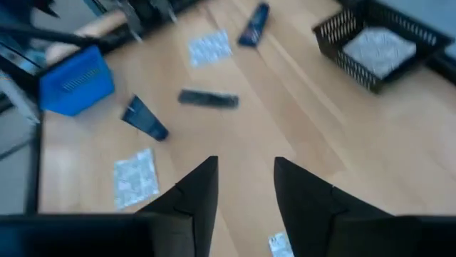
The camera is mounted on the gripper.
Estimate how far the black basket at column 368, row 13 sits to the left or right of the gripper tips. right 23.0 centimeters
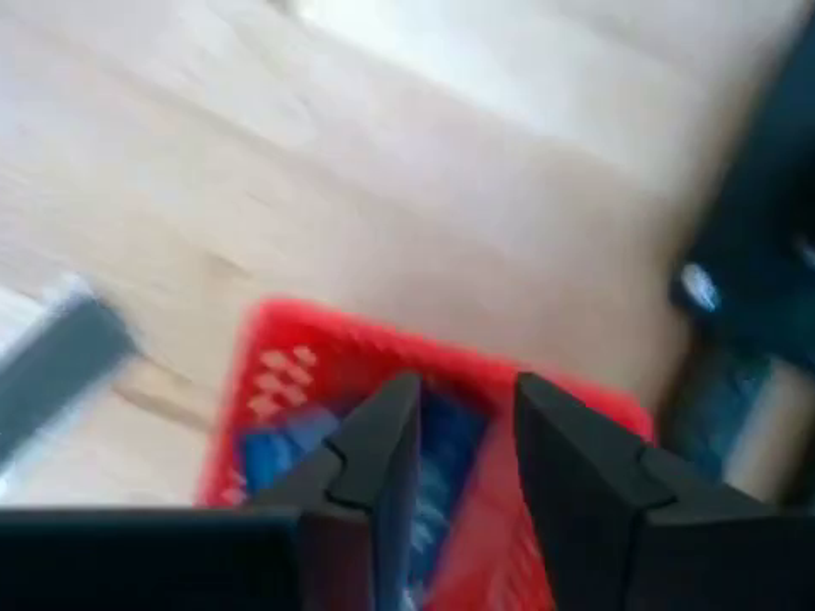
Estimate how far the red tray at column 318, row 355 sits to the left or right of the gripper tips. left 4.0 centimeters
